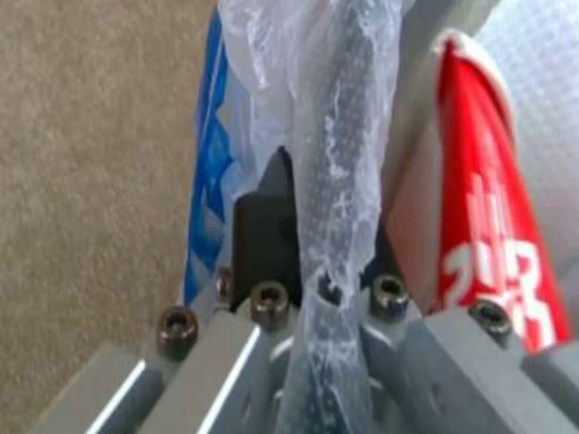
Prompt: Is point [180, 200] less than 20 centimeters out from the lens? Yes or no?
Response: No

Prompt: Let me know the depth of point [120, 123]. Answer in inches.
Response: 16.2 inches

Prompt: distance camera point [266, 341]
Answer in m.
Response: 0.093 meters

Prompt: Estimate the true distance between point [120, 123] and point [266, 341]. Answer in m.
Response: 0.362 meters

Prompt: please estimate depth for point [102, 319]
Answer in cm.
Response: 35.7 centimeters

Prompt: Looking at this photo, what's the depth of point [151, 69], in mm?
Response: 439 millimeters

